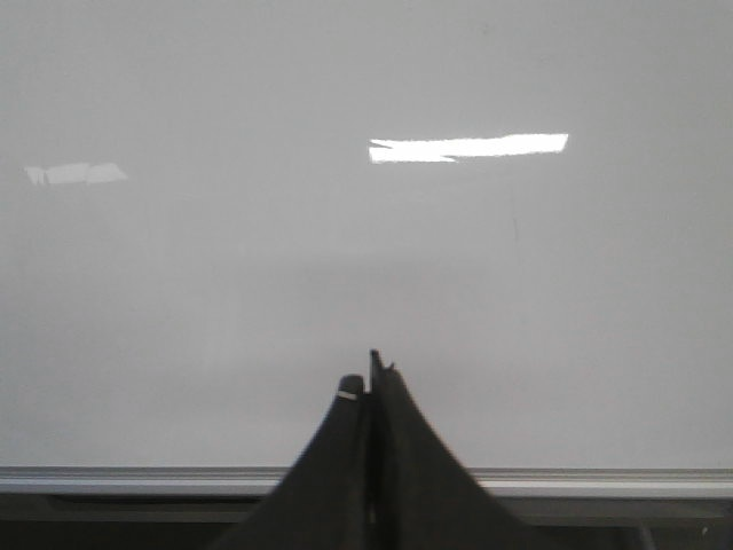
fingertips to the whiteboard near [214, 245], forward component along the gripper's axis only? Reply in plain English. Along the tool axis, the whiteboard near [214, 245] sits beyond the tool tip by 24.4 cm.
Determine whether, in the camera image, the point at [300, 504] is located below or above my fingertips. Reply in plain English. The point at [300, 504] appears below the fingertips in the camera image.
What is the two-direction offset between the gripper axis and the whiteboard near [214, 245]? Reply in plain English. To center the whiteboard near [214, 245] on the tool axis, the gripper moves 10.0 cm left and 4.6 cm down.
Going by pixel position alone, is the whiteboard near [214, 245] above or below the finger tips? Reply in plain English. The whiteboard near [214, 245] appears above the finger tips in the camera image.
